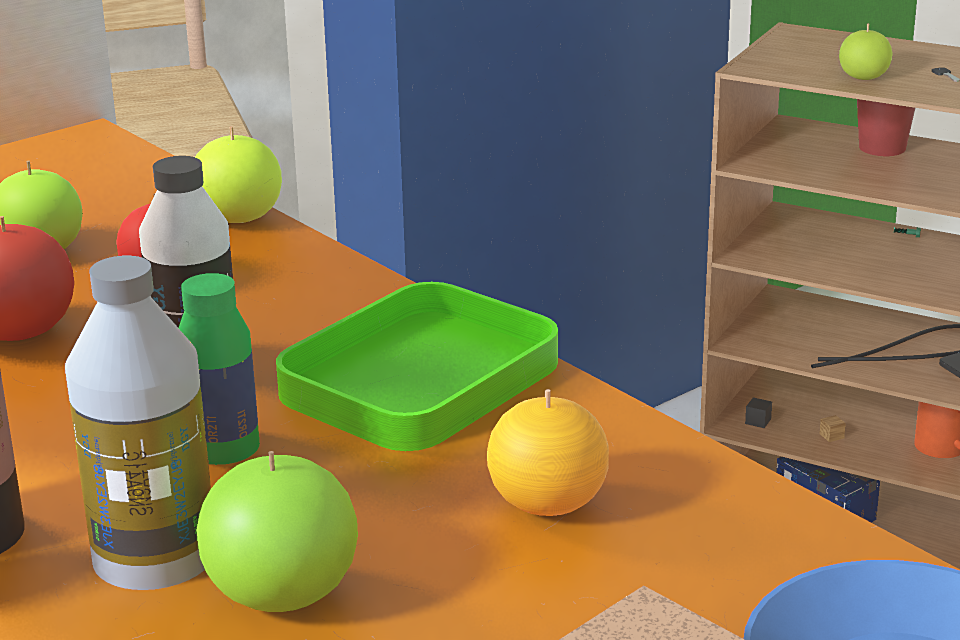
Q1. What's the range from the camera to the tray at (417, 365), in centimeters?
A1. 112.9

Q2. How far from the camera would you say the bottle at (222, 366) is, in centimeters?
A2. 100.3

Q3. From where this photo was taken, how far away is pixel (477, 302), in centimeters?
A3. 117.2

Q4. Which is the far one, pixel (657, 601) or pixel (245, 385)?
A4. pixel (245, 385)

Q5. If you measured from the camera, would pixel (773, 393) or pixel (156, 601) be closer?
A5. pixel (156, 601)

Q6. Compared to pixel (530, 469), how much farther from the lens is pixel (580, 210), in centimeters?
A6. 163.1

